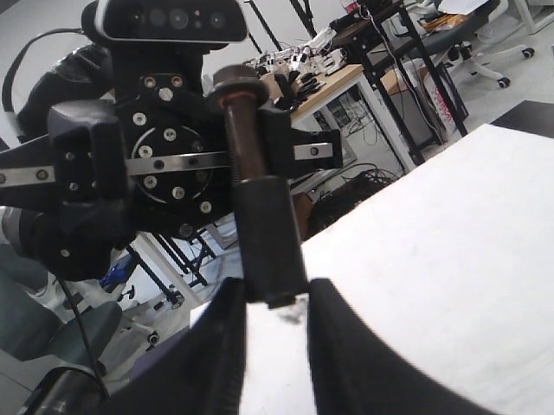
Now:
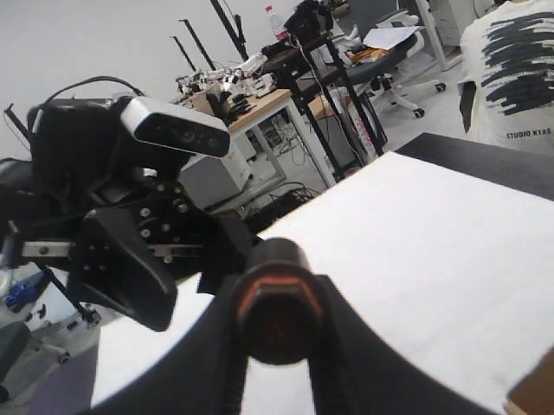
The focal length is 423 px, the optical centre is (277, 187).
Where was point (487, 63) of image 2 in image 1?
out of view
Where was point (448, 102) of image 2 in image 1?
[538, 68]
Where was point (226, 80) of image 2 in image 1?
[294, 59]
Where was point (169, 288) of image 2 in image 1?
moved
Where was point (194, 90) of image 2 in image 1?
[261, 72]
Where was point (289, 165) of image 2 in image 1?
[360, 145]
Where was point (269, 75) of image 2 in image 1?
[339, 51]
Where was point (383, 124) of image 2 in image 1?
[462, 96]
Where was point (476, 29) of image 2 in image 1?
out of view
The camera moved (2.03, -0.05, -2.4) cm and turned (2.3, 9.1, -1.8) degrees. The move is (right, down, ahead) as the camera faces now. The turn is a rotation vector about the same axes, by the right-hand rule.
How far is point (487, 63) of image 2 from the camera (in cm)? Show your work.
Match in image 1: out of view, so can't triangulate
Estimated depth ≈ 137.6 cm
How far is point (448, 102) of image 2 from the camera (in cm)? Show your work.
Match in image 1: (538, 68)
Lens distortion: small
Without the rotation = (538, 68) rotated by (-2.3, -9.1, 1.8) degrees = (454, 101)
Shift in x = 454 − 448 = 6 px, too small to triangulate
Estimated depth ≈ 268.8 cm
